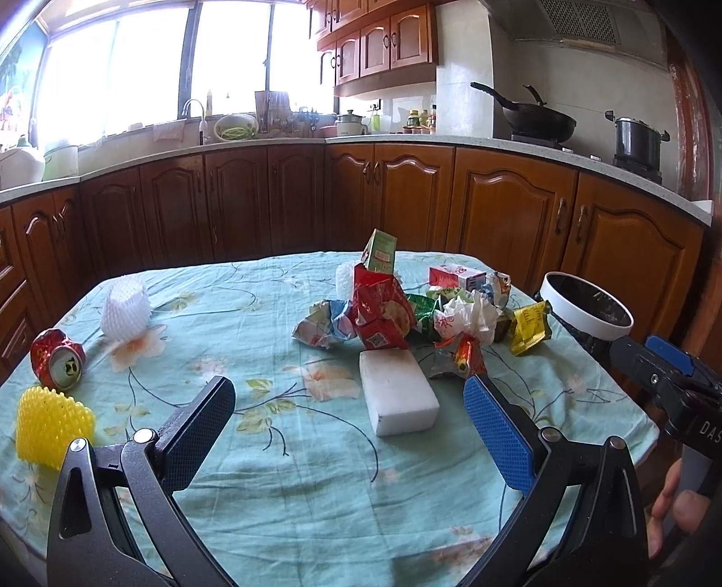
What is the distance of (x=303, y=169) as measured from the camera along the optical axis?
1485 mm

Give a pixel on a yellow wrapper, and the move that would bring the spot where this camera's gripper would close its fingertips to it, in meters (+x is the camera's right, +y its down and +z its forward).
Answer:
(529, 321), offset (0.211, -0.006, 0.141)

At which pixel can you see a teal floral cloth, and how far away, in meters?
(271,451), 0.179 meters

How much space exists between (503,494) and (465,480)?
0.108 ft

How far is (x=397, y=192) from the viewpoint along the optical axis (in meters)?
1.143

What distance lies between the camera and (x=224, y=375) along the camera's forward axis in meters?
0.250

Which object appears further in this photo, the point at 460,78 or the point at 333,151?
the point at 333,151

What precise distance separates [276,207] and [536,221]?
4.266ft

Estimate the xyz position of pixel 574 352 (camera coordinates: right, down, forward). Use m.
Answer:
(0.295, 0.073, 0.268)

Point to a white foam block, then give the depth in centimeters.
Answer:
(397,390), 20.6 centimeters

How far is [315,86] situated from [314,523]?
2.521 meters

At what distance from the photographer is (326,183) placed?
157.2cm

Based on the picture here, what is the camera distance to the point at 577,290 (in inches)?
16.62

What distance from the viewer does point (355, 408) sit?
0.735 ft

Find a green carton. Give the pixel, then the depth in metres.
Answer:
(379, 250), 0.335 metres

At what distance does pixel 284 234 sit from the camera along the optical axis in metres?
1.592

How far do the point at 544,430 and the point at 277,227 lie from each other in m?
1.622

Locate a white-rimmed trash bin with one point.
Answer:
[586,311]

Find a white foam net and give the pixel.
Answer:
(125,307)

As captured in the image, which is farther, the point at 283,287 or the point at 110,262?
the point at 110,262

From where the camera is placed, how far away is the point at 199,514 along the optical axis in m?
0.123

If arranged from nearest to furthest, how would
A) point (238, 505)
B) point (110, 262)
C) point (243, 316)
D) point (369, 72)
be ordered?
point (238, 505), point (243, 316), point (110, 262), point (369, 72)

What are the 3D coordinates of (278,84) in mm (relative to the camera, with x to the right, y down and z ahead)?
(-550, -1690, 1694)
